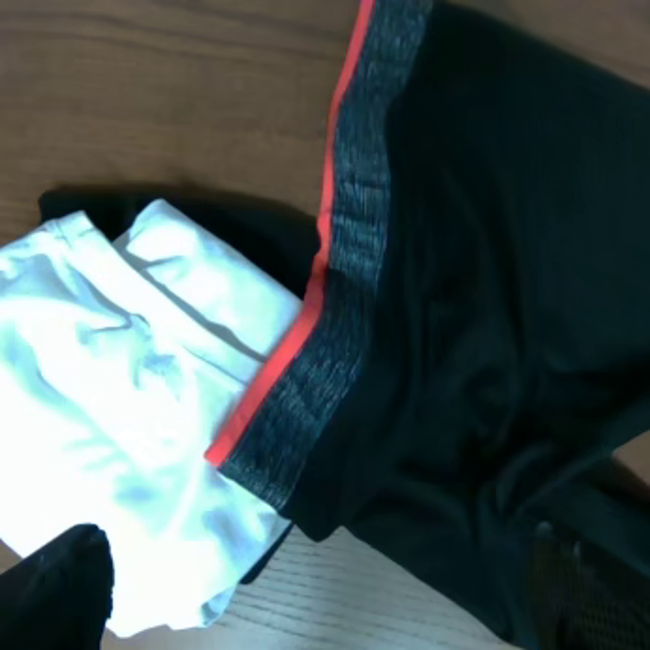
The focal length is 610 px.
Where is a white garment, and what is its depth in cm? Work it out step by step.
Position in the image: (72, 397)
Edges: (15, 549), (242, 257)
Size in pixels = √((242 − 15)² + (549 − 257)²) = 370 px
True size ≈ 19.7 cm
Depth = focal length × true size / size in pixels = 610 × 19.7 / 370 = 32.5 cm
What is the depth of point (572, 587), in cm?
8.5
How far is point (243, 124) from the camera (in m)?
0.41
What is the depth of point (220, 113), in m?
0.41
